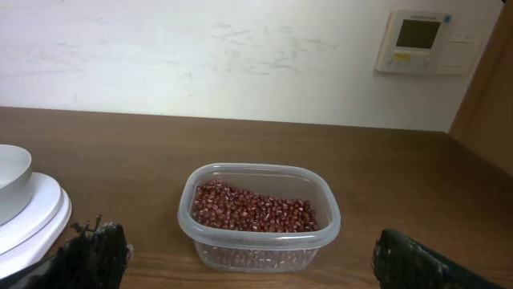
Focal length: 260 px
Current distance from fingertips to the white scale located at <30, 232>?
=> 28.6 cm
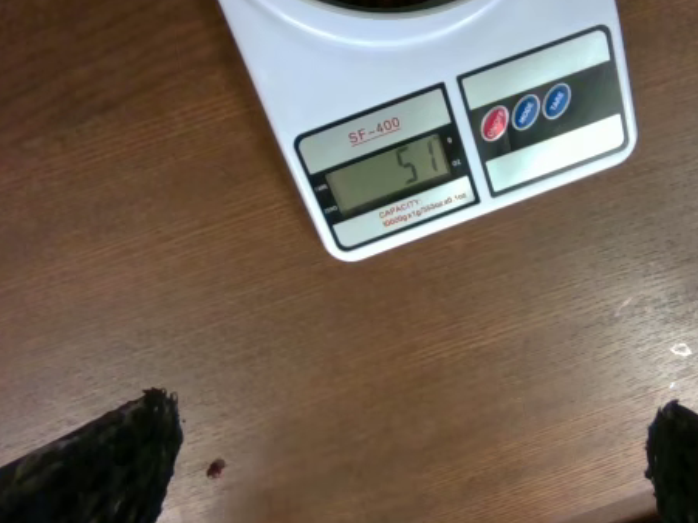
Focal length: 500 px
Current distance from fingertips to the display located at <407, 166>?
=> 14.4 cm
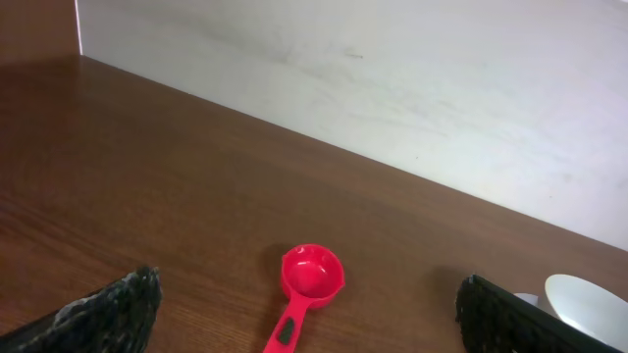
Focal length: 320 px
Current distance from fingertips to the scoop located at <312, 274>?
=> 22.5 cm
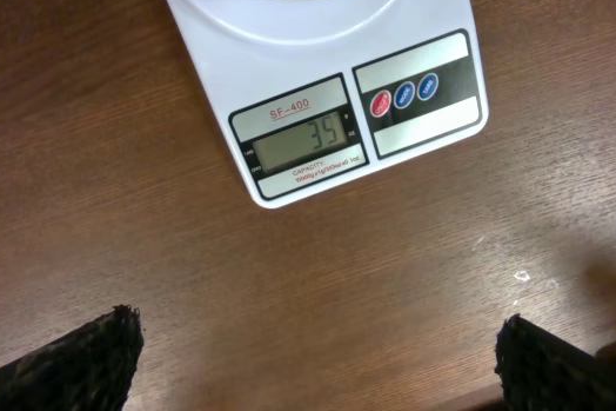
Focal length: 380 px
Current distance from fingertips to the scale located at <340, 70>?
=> 15.6 cm
